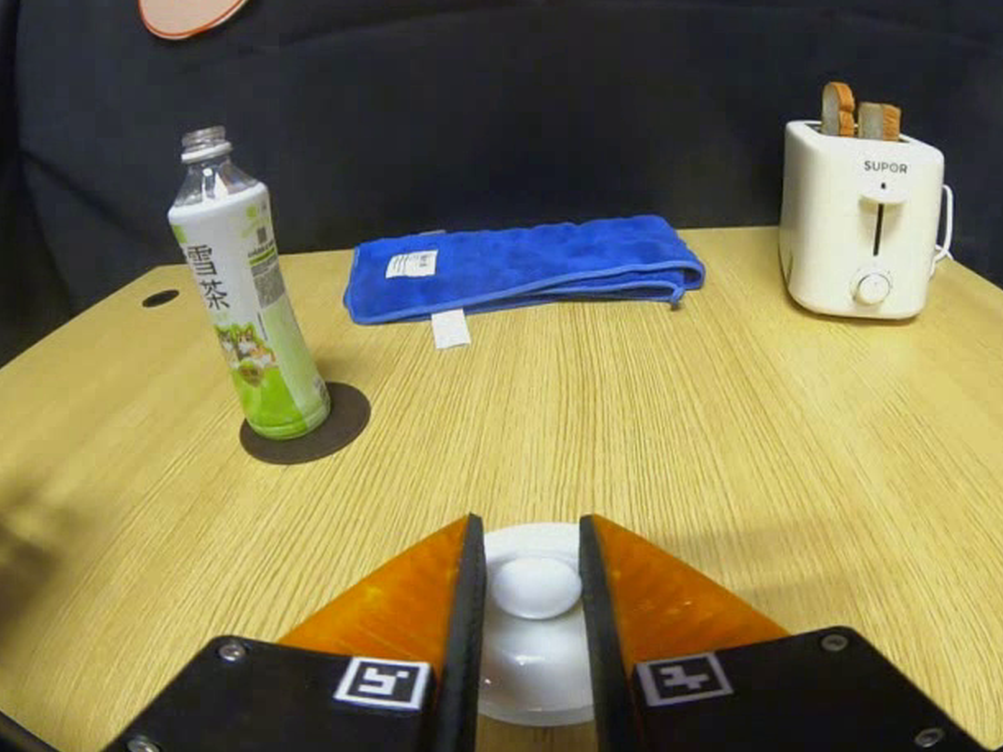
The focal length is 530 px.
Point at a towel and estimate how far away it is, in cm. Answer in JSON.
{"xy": [599, 260], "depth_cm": 52.2}
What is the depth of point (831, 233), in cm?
38.3
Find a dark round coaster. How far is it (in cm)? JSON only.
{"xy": [343, 424], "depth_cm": 32.0}
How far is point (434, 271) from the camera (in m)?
0.542
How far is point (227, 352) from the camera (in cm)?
26.2
